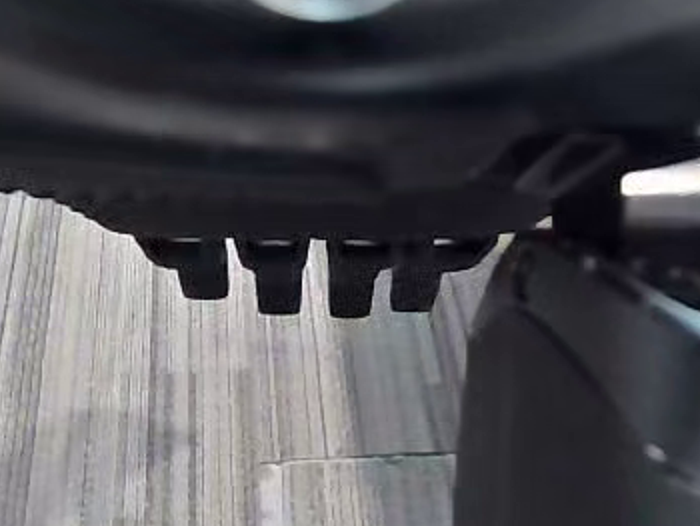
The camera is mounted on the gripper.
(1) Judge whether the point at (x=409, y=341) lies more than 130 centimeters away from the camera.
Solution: no
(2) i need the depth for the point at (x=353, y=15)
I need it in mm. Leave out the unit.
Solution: 49
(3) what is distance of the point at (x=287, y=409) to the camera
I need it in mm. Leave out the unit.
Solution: 618
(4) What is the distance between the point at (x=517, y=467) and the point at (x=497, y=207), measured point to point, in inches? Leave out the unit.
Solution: 1.1
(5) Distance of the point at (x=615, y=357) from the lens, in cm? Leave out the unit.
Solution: 5.4
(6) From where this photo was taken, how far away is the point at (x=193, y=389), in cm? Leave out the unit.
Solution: 61.1
